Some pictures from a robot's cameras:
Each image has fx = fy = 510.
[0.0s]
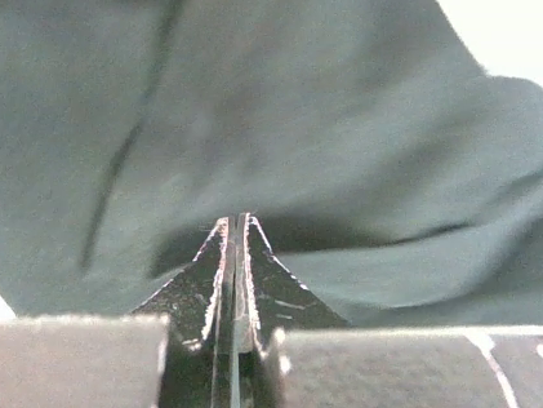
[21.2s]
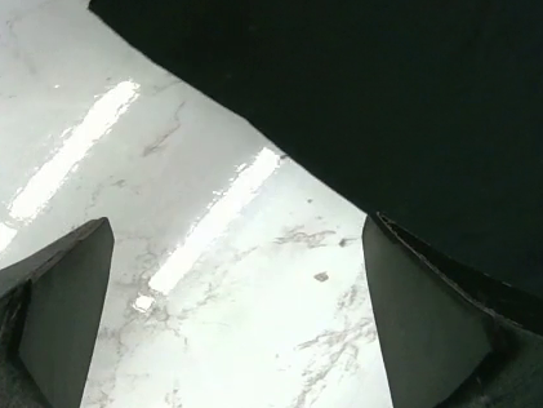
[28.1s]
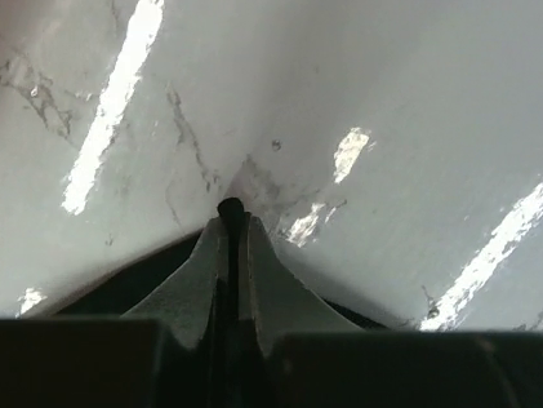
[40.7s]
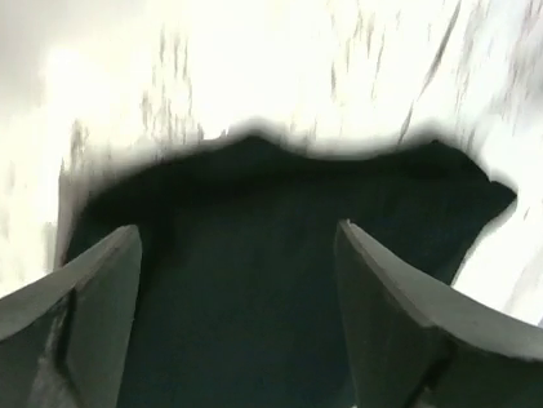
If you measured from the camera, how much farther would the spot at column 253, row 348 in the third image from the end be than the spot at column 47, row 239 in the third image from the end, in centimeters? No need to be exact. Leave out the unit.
10

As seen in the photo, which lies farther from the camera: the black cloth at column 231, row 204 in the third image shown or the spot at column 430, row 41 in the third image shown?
black cloth at column 231, row 204 in the third image shown

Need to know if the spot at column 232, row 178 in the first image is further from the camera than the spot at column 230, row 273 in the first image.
Yes.

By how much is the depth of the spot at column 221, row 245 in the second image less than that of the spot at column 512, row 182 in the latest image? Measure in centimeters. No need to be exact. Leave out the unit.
15

